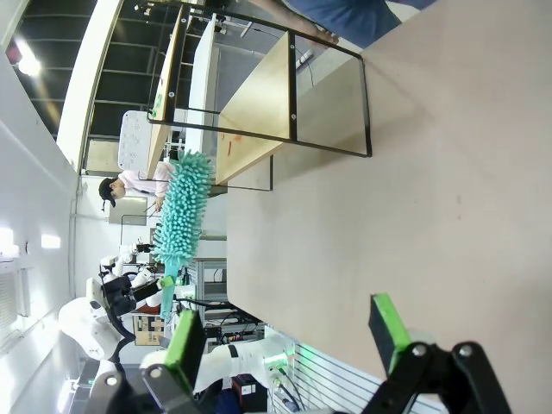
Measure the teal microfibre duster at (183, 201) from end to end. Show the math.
Real size: about 27.8 cm
Edges: (170, 265), (195, 152)
Size in the image = sqrt((195 - 170)^2 + (265 - 152)^2) = 116 px
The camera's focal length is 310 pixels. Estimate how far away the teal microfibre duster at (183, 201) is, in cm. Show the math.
Distance = focal length * real size / size in the image = 310 * 27.8 / 116 = 74.3 cm
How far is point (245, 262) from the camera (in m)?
1.02
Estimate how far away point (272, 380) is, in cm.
96.1
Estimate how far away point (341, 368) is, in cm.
75.6
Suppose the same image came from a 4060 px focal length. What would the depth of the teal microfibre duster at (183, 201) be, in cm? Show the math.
Distance = focal length * real size / size in the image = 4060 * 27.8 / 116 = 973.0 cm
